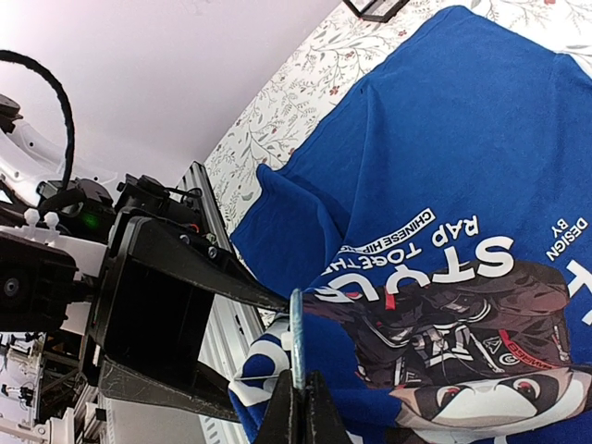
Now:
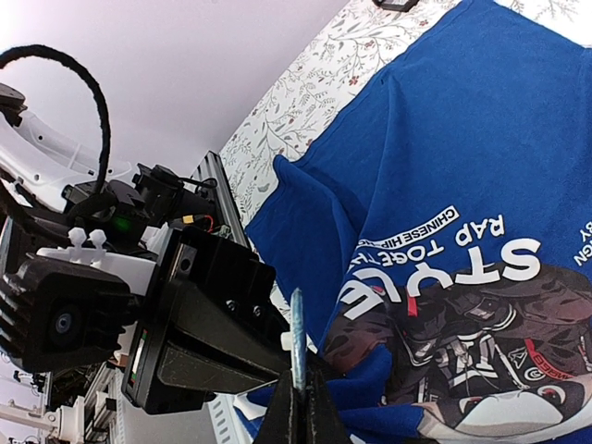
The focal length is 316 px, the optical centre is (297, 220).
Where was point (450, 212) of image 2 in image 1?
[427, 214]
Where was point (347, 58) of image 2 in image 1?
[328, 69]
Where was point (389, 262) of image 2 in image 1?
[369, 265]
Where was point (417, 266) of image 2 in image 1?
[396, 268]
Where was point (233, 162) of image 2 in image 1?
[218, 172]
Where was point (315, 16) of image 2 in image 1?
[298, 27]
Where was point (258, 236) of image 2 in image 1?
[243, 243]
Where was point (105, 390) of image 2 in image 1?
[95, 401]
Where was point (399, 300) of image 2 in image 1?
[377, 298]
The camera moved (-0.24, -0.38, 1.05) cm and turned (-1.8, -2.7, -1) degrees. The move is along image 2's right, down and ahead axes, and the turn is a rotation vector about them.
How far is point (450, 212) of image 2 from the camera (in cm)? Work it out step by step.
In image 1: (427, 214)
Lens distortion: too large to triangulate
Estimated depth ~ 21.9 cm
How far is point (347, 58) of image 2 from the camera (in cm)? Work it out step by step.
In image 1: (328, 69)
Lens distortion: too large to triangulate
Estimated depth ~ 42.6 cm
